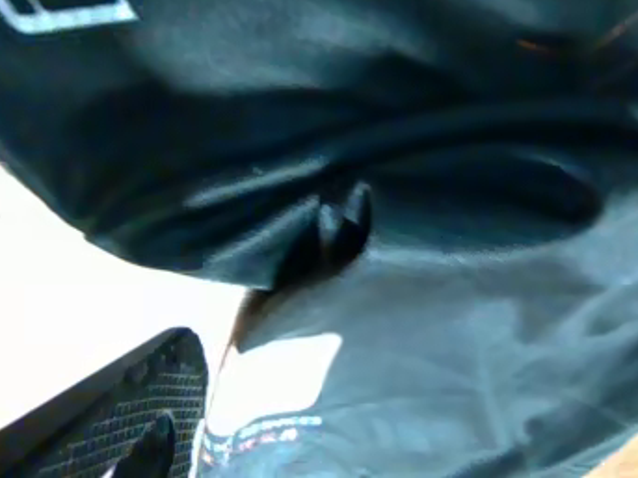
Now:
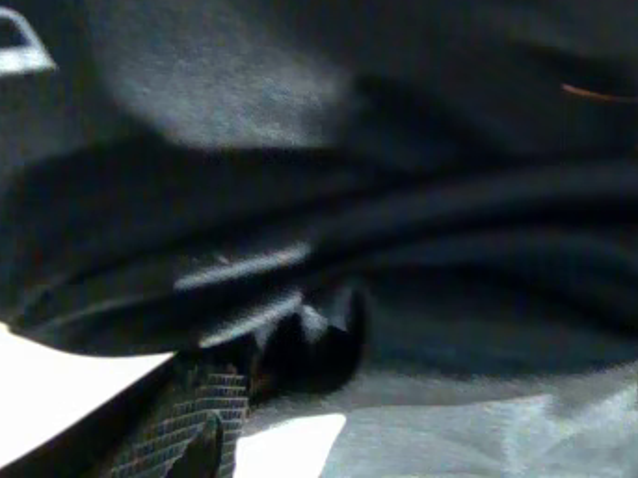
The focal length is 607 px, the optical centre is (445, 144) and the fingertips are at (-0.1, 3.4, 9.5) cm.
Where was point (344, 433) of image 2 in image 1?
[339, 356]
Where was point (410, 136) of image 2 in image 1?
[400, 80]
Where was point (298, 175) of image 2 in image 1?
[313, 109]
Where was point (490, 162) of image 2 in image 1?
[463, 98]
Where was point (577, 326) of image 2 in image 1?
[533, 218]
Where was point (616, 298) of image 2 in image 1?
[563, 199]
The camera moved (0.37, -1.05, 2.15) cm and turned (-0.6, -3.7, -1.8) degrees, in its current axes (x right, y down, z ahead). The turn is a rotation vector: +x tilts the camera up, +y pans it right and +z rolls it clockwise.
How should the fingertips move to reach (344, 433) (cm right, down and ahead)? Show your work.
In image 1: (339, 356)
Lens distortion: small
Without the rotation = (339, 356) rotated by (0.6, 3.7, 1.8) degrees = (373, 344)
Parallax in y = 344 - 433 = -89 px
Pixels from centre = 344 - 144 = 200 px
Depth = (focal length * move down - pixels from centre * move ahead) / parallax = (607 * (-1.05) - 200 * 2.15) / (-89) = (-637.35 - 430) / (-89) = -1067.35 / (-89) = 12.0 cm
Right of the camera = (x - centre x) * depth / focal length = (344 - 445) * 12.0 / 607 = -2.0 cm
Down from the camera = (y - centre y) * depth / focal length = (433 - 144) * 12.0 / 607 = 5.7 cm
Offset = (right, down, depth) - fingertips = (-2.0, 5.7, 12.0) - (-0.1, 3.4, 9.5) = (-1.9, 2.3, 2.5) cm
If I closed now, would that point be between the fingertips? no
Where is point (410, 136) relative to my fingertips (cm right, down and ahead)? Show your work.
In image 1: (400, 80)
Lens distortion: small
Without the rotation = (400, 80) rotated by (0.6, 3.7, 1.8) degrees = (441, 73)
Parallax in y = 73 - 136 = -63 px
Pixels from centre = 73 - 144 = -71 px
Depth = (focal length * move down - pixels from centre * move ahead) / parallax = (607 * (-1.05) - (-71) * 2.15) / (-63) = (-637.35 - (-152.65)) / (-63) = -484.7 / (-63) = 7.7 cm
Right of the camera = (x - centre x) * depth / focal length = (410 - 445) * 7.7 / 607 = -0.4 cm
Down from the camera = (y - centre y) * depth / focal length = (136 - 144) * 7.7 / 607 = -0.1 cm
Offset = (right, down, depth) - fingertips = (-0.4, -0.1, 7.7) - (-0.1, 3.4, 9.5) = (-0.3, -3.5, -1.8) cm
If I closed now, would that point be between the fingertips? no
